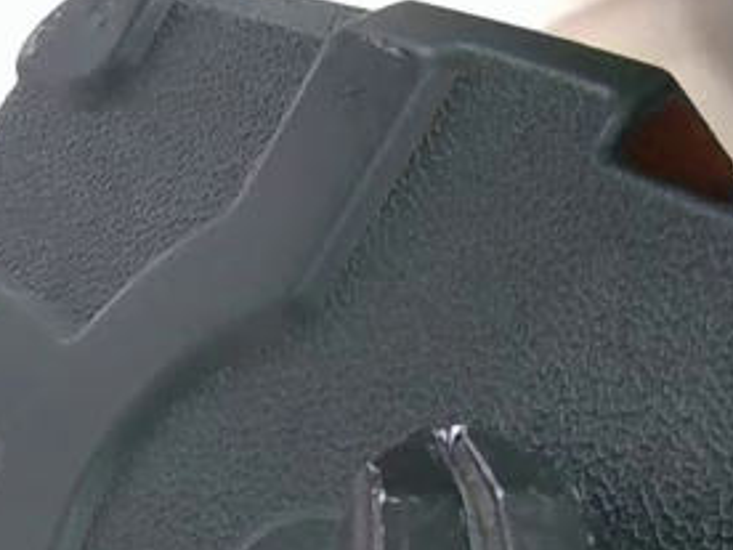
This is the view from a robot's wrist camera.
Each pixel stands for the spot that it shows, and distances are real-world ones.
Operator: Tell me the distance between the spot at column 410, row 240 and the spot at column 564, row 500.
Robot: 0.041 meters
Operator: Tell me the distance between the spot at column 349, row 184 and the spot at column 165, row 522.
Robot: 0.044 meters
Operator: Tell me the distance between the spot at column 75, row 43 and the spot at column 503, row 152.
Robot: 0.077 meters
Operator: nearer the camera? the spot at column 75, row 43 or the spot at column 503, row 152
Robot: The spot at column 503, row 152
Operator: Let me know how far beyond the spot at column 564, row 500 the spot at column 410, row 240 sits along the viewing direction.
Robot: 0.033 meters
